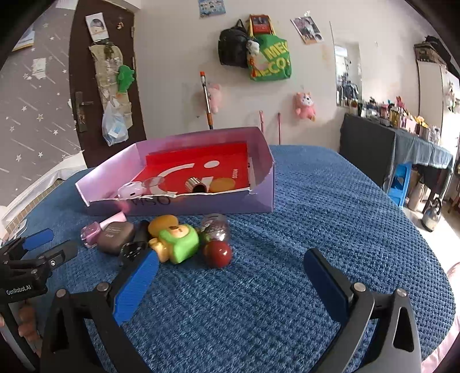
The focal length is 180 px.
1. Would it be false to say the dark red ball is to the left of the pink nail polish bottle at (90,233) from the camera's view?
yes
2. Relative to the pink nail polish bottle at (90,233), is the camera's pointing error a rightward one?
yes
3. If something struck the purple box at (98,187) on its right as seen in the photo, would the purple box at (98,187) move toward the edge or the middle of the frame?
the edge
